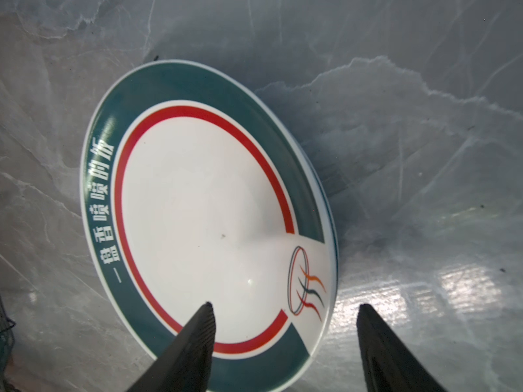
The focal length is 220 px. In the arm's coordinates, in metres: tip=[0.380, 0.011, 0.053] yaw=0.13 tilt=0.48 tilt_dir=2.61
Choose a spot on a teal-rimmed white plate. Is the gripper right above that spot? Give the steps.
Teal-rimmed white plate: at (206, 215)
Where the gripper would land: (299, 293)
Offset right in the picture ~ -0.063 m
Offset up in the picture ~ 0.028 m
Picture right, in the arm's axes = (cos(yaw), sin(yaw)) = (cos(0.13), sin(0.13)) = (0.992, 0.130)
Picture up, in the arm's axes = (-sin(yaw), cos(yaw)) = (-0.130, 0.992)
Move = offset right * picture right + offset up * picture up = -0.063 * (0.992, 0.130) + 0.028 * (-0.130, 0.992) = (-0.066, 0.020) m
Target = tip + move = (0.380, 0.011) + (-0.066, 0.020) = (0.314, 0.031) m
Length of the move = sqrt((-0.066)**2 + 0.020**2) = 0.069 m
Lined up (within 0.02 m)? 0.069 >= 0.02, so no
